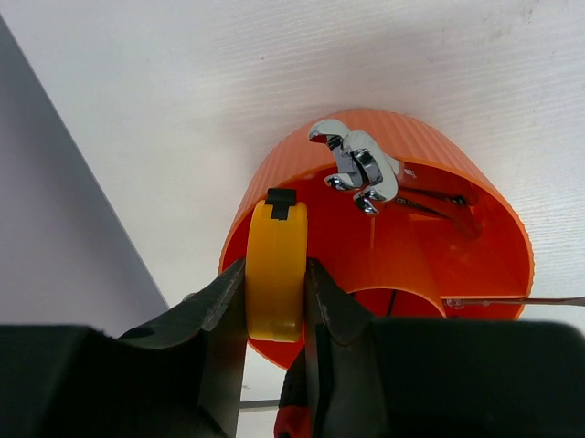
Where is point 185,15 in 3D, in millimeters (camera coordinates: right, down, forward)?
(-58, -116, 196)

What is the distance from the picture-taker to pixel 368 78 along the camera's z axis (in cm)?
20.7

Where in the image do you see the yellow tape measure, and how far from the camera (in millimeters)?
[275, 241], 127 millimeters

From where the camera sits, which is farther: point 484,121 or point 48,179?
point 48,179

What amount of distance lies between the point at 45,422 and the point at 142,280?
0.316m

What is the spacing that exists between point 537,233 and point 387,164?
0.203 metres

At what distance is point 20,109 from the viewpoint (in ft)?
0.780

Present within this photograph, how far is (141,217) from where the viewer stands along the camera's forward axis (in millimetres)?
275

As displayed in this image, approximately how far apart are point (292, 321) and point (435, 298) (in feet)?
0.199

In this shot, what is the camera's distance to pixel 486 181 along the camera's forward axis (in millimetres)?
146

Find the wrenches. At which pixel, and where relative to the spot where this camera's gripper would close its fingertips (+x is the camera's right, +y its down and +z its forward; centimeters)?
[359,169], offset (2.7, -3.4, -4.1)

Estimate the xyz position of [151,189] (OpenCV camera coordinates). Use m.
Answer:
(-0.101, -0.026, 0.261)

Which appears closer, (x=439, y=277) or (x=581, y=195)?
(x=439, y=277)

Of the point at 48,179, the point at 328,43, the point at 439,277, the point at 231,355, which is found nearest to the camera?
the point at 231,355

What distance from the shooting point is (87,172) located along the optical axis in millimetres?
265

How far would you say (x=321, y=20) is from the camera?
0.193 m

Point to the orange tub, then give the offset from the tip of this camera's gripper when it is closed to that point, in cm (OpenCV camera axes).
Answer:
[429,155], offset (6.0, -4.4, -1.0)

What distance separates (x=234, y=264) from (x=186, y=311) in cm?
4.6

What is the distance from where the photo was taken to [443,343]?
3.3 cm

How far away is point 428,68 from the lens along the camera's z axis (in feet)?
0.662
